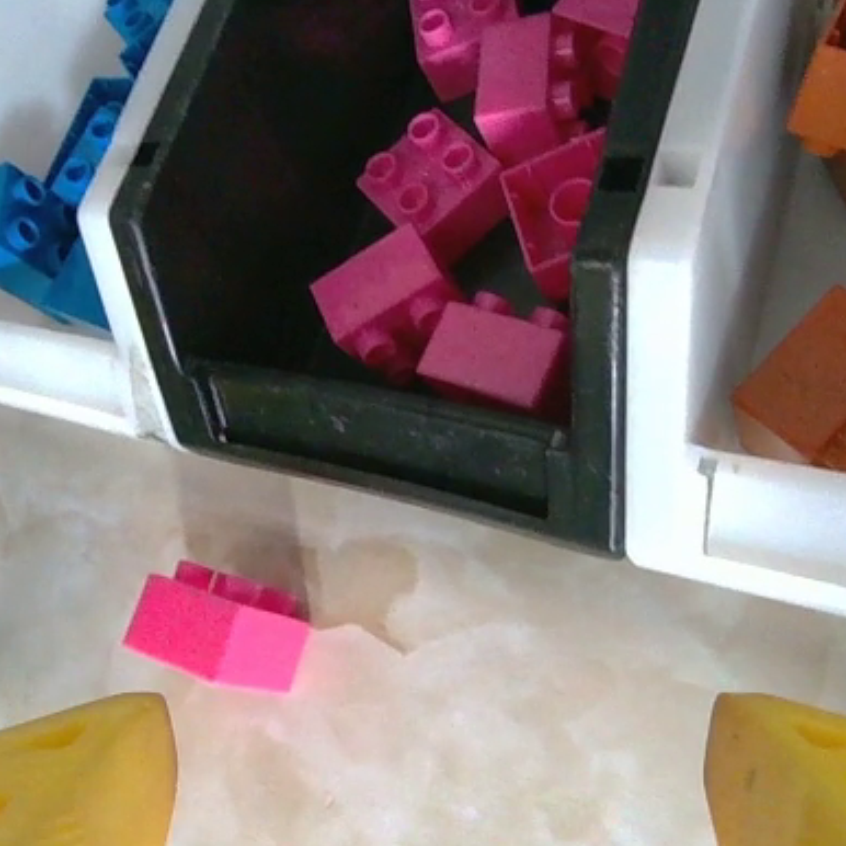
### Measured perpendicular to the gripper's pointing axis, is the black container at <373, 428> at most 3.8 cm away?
Yes

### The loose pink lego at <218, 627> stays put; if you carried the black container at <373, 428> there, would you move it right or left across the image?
Left

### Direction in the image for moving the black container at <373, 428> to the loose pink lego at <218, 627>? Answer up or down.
Down

